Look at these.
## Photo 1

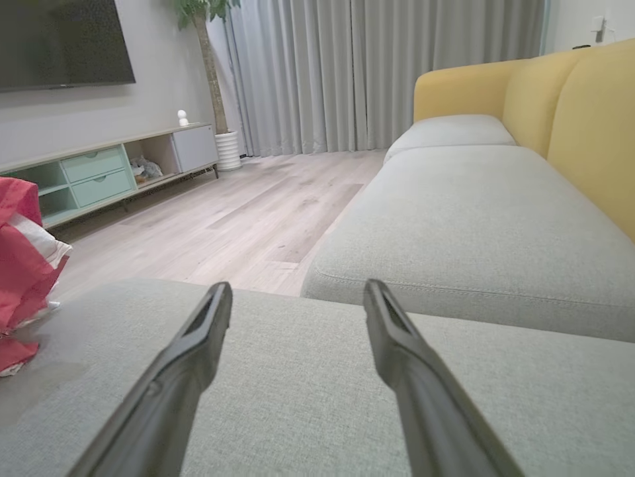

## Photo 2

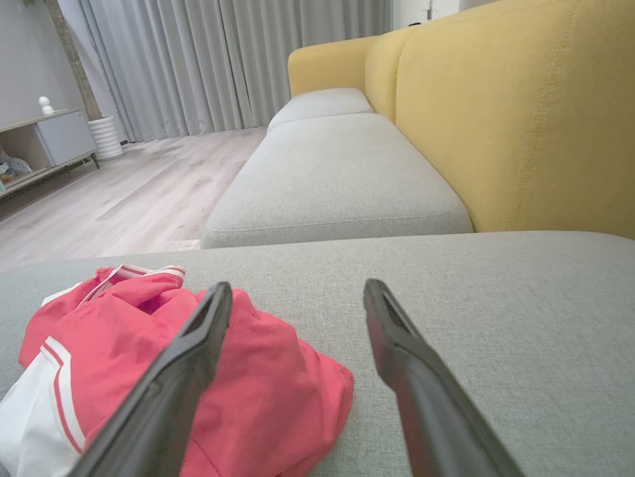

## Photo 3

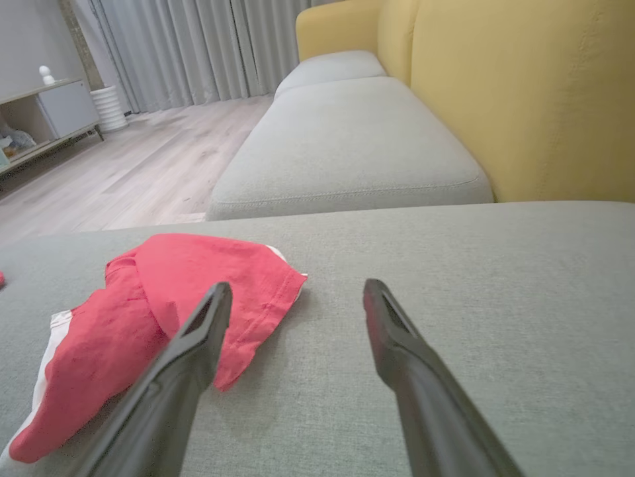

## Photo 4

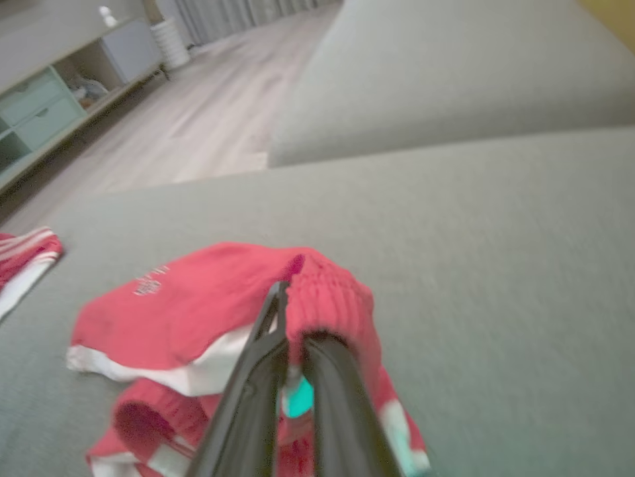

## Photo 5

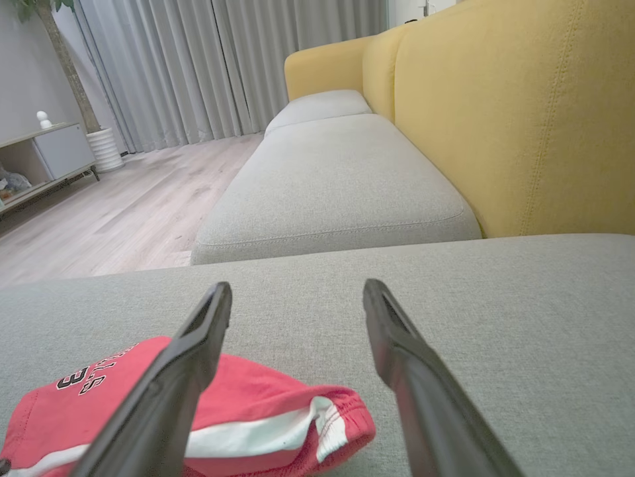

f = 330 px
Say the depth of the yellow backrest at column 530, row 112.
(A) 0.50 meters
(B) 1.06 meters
A
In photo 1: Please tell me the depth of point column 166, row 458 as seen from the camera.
0.06 meters
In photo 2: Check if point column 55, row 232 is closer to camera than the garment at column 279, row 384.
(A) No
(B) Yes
A
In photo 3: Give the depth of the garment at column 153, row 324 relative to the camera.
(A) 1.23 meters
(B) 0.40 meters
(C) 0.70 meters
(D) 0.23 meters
D
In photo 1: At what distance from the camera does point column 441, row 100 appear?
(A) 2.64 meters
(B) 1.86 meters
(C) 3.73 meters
A
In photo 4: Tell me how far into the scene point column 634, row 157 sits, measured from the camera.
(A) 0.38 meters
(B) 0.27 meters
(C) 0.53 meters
B
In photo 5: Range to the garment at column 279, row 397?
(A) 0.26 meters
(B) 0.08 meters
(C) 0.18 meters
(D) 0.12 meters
C
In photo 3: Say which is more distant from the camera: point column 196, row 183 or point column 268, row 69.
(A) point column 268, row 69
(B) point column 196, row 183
A
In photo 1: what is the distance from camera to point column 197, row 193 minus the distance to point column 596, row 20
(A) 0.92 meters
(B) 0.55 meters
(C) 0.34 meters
A
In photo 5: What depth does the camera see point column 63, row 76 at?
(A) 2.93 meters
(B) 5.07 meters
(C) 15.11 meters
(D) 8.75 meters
A
